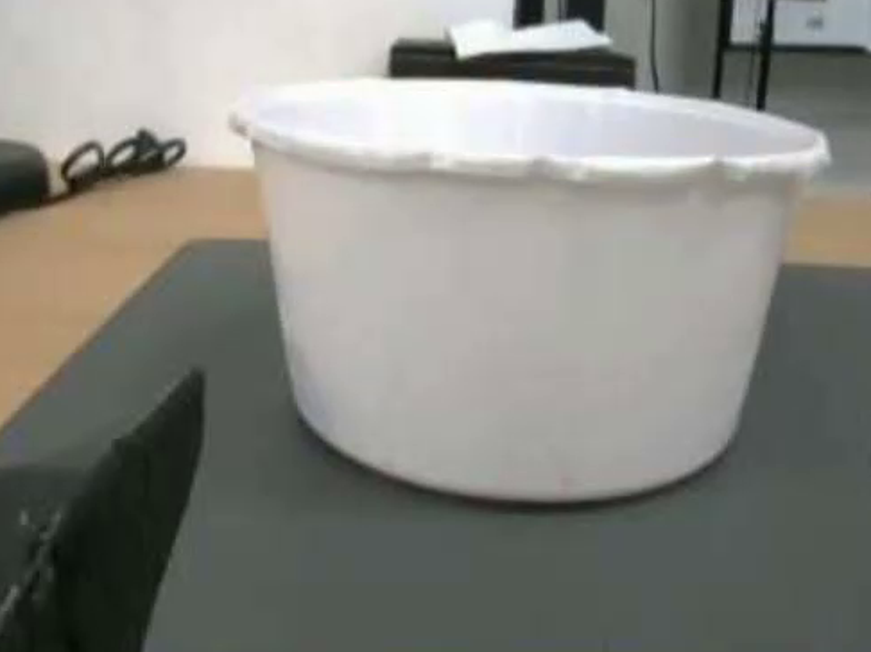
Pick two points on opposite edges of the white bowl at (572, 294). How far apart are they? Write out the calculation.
Real span ≈ 17.9 cm
Edge pixels: (277, 275), (765, 308)
Span in the image = √((765 - 277)² + (308 - 275)²) = 489 px
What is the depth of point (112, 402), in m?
0.374
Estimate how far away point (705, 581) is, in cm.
29.0
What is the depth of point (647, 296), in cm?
28.6
